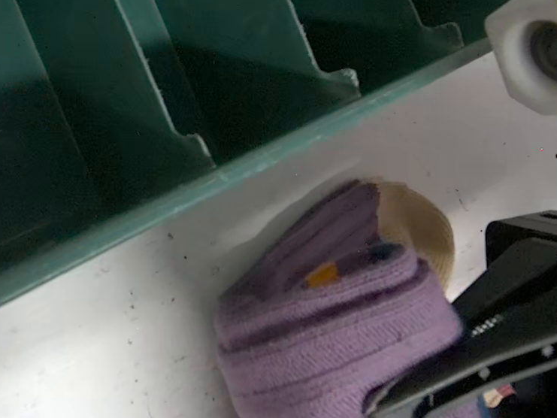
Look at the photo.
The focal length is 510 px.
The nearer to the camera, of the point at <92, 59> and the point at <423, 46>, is the point at <92, 59>.
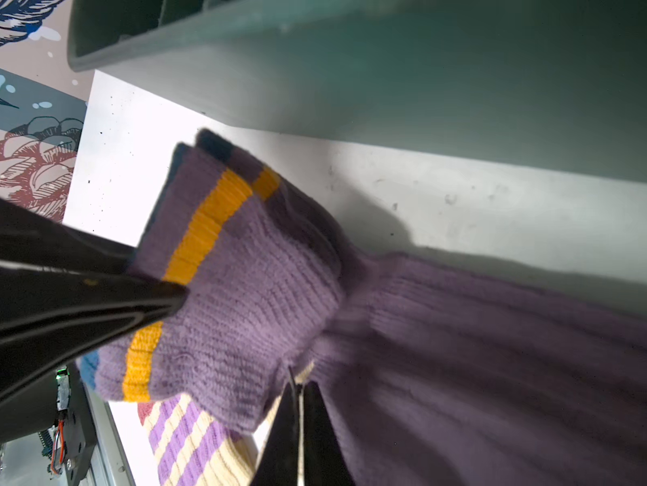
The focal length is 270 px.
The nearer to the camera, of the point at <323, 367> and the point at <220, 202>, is the point at <220, 202>.
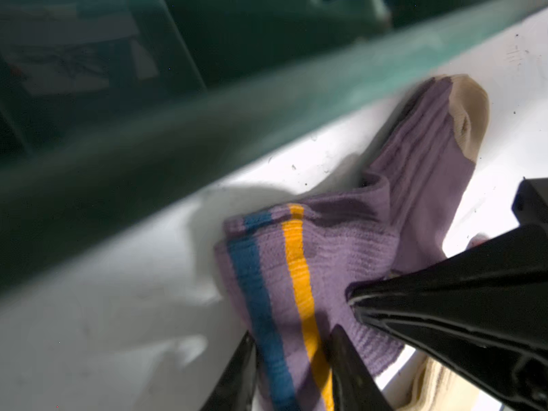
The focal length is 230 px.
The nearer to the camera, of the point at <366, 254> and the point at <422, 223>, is the point at <366, 254>.
